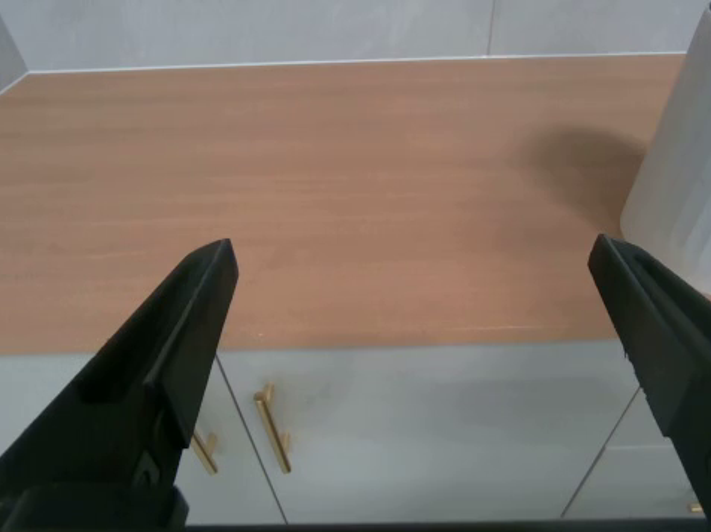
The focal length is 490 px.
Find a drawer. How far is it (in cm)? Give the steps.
Pixel: (446, 432)
Edges: (253, 439), (610, 429)
Span in pixels = sqrt((610 - 253)^2 + (439 - 429)^2) = 357 px
Real span ≈ 40.0 cm
Depth = focal length * real span / span in pixels = 490 * 40.0 / 357 = 54.9 cm
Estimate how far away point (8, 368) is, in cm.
41.1
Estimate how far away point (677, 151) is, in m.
0.376
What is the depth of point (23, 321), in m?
0.402
